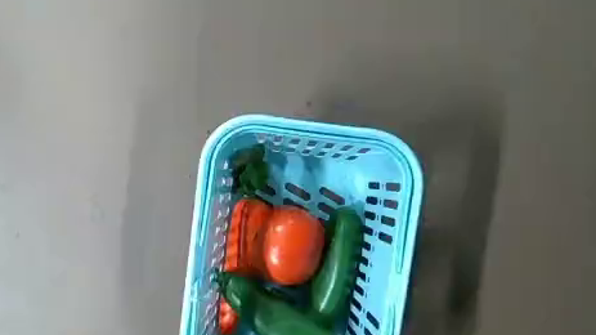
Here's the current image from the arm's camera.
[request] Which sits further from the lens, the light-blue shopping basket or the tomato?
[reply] The tomato.
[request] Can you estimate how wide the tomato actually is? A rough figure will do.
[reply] 7 centimetres.
